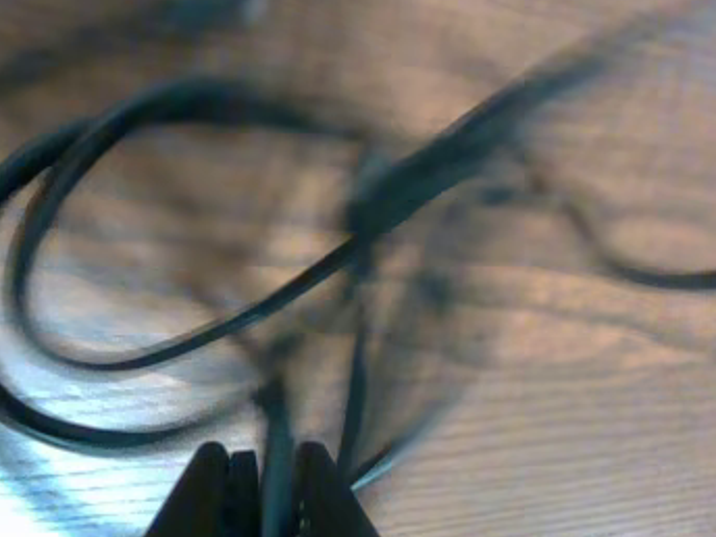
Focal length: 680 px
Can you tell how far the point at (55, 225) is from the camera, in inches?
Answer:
6.2
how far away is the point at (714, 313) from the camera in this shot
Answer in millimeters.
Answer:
272
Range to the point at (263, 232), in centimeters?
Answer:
18.4
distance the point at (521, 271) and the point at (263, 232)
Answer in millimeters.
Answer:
90
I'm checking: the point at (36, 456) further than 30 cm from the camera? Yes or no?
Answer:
No
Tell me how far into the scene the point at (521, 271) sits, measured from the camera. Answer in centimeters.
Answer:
22.8
